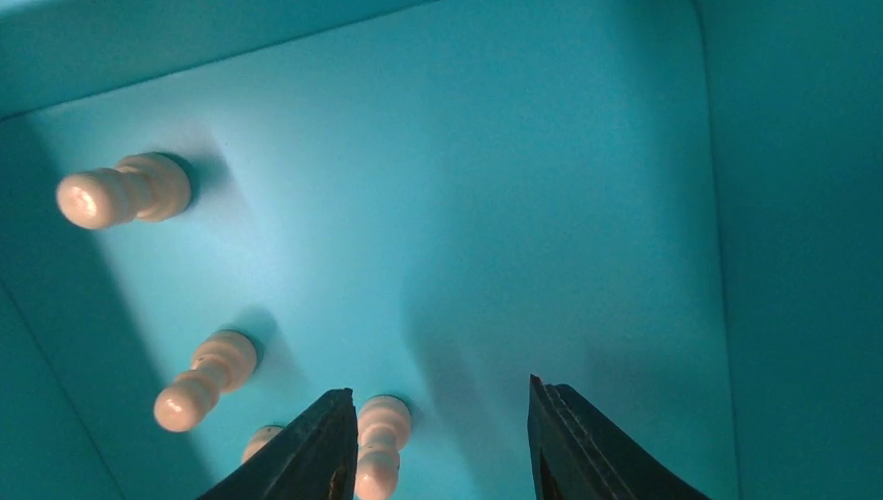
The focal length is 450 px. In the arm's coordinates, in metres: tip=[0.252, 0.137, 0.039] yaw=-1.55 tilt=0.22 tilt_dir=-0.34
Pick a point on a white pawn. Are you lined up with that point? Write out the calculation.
White pawn: pixel (105, 197)
Spot straight below the gripper: (445, 351)
Offset right in the image ~ -0.066 m
Offset up in the image ~ 0.047 m
Image right, in the arm's axes = (cos(yaw), sin(yaw)) = (cos(-1.55), sin(-1.55)) = (0.021, -1.000)
Image up, in the arm's axes = (-sin(yaw), cos(yaw)) = (1.000, 0.021)
Move = offset right * image right + offset up * image up = -0.066 * (0.021, -1.000) + 0.047 * (1.000, 0.021) = (0.046, 0.067) m
New position = tip + move = (0.252, 0.137) + (0.046, 0.067) = (0.298, 0.204) m
Length of the move = sqrt(0.046**2 + 0.067**2) = 0.081 m
Lined up (within 0.02 m)? 0.081 >= 0.02, so no
